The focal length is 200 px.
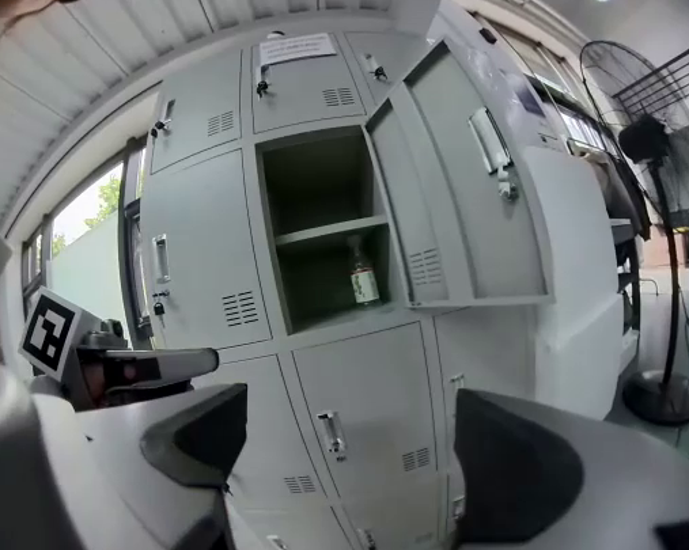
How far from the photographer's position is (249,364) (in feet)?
1.207

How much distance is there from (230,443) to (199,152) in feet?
1.882

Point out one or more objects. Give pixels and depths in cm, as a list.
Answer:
- bottle (364, 276): 52.5 cm

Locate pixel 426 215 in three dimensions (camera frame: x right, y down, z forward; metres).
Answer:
(0.141, -0.105, 0.338)

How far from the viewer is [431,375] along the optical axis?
0.384 meters

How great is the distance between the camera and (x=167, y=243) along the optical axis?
37.4 centimetres

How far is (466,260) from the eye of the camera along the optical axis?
0.275 m

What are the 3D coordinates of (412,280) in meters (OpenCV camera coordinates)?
(0.134, 0.010, 0.392)

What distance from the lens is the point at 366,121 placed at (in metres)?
0.402

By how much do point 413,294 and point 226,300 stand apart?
37.5cm

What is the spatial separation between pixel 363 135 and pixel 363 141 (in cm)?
2.7

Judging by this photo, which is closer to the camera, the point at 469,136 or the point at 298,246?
the point at 469,136

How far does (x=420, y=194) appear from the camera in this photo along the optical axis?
1.111 ft

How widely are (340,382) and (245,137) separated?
0.573m

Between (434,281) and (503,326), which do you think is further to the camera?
(503,326)

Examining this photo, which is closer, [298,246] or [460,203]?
[460,203]

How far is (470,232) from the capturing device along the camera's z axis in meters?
0.270

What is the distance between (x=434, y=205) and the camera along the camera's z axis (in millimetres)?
309
